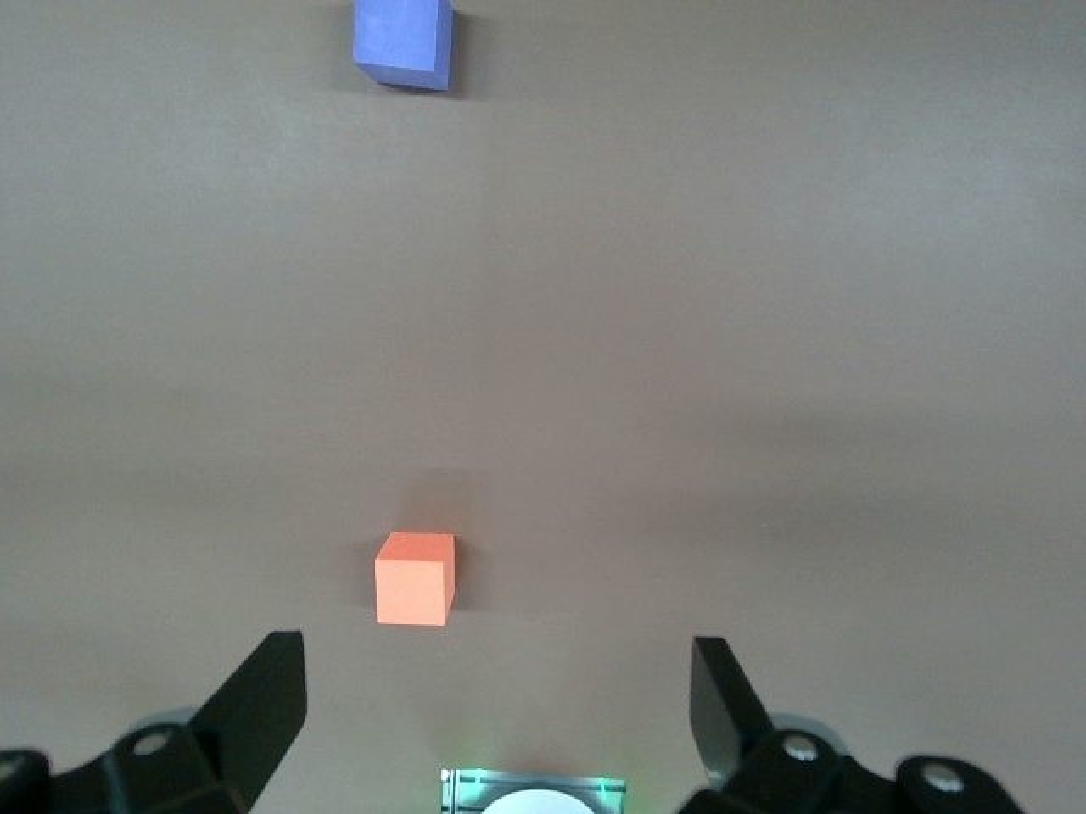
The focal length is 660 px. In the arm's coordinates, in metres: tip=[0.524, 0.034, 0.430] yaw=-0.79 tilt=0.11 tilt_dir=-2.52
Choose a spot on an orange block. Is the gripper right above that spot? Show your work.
Orange block: at (416, 563)
Spot straight below the gripper: (538, 369)
Offset right in the image ~ -0.107 m
Offset up in the image ~ -0.162 m
Image right, in the arm's axes = (cos(yaw), sin(yaw)) = (cos(-0.79), sin(-0.79)) = (0.704, -0.710)
Image up, in the arm's axes = (-sin(yaw), cos(yaw)) = (0.710, 0.704)
Move = offset right * image right + offset up * image up = -0.107 * (0.704, -0.710) + (-0.162) * (0.710, 0.704) = (-0.190, -0.038) m
Goal = tip + move = (0.524, 0.034) + (-0.190, -0.038) = (0.334, -0.004) m
Length of the move = sqrt((-0.190)**2 + (-0.038)**2) = 0.194 m
Lined up (within 0.02 m)? 0.194 >= 0.02, so no
